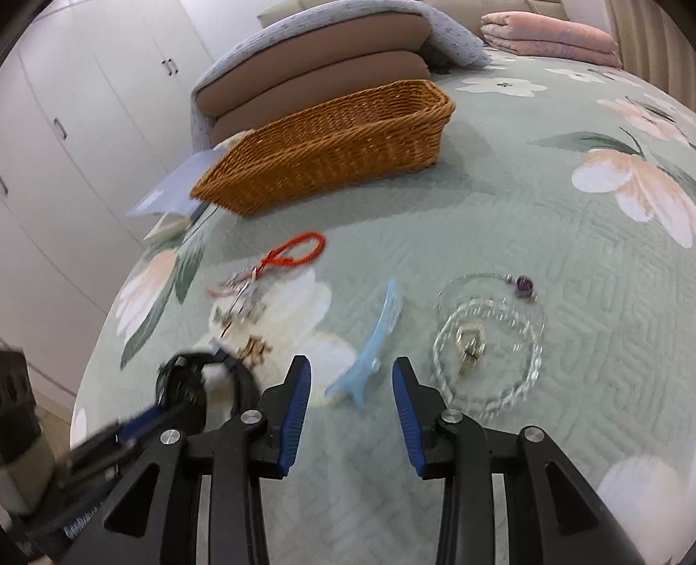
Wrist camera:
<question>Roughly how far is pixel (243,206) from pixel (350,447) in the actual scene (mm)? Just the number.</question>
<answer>264</answer>
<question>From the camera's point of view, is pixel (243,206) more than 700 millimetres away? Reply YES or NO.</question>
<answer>NO</answer>
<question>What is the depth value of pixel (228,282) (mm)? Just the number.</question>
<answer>237</answer>
